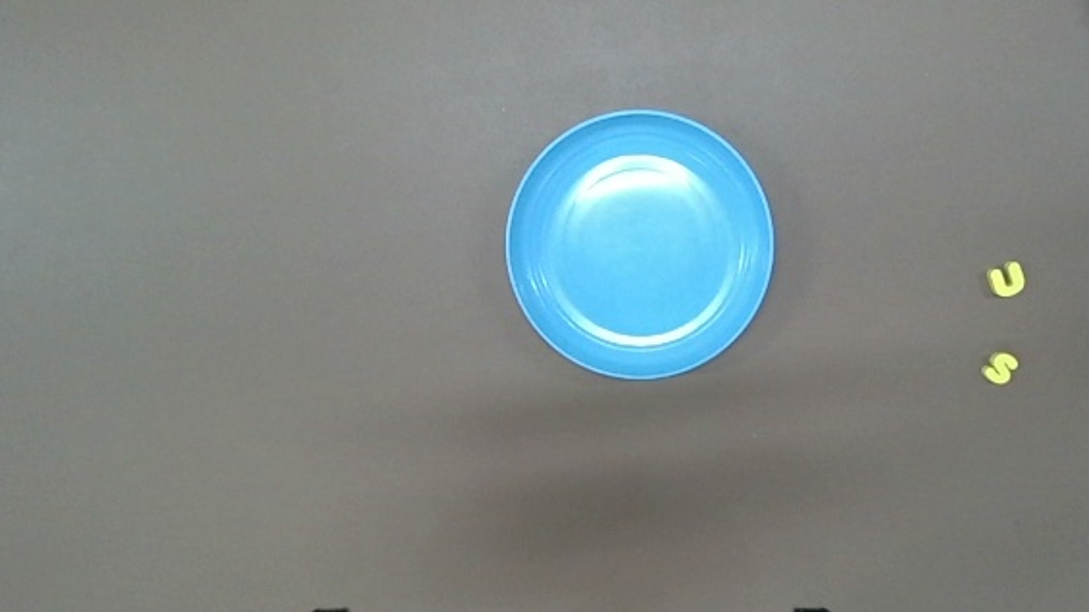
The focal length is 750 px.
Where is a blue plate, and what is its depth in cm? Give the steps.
Pixel: (639, 243)
Edges: (506, 245), (772, 245)
Apparent size = 772 - 506 = 266 px
True size ~ 19.6 cm
Depth = focal length * true size / apparent size = 750 * 19.6 / 266 = 55.3 cm
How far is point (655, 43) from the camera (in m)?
0.548
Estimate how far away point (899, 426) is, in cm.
59.3
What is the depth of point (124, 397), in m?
0.602
